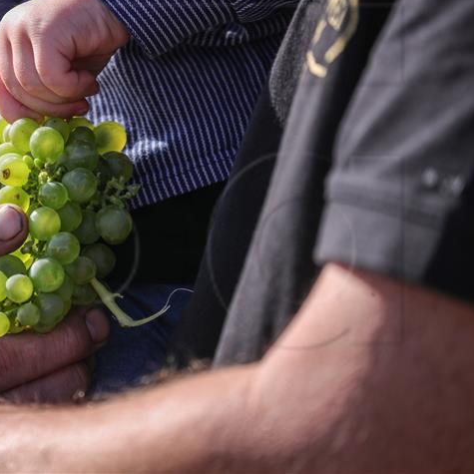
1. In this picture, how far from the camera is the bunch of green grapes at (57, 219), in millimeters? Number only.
771
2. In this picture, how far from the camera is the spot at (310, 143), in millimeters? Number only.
646
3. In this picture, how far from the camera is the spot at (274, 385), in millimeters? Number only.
622
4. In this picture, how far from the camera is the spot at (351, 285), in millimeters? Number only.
609
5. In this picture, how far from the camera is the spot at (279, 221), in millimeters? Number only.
660
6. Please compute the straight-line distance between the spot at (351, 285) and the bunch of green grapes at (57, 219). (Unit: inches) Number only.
8.2
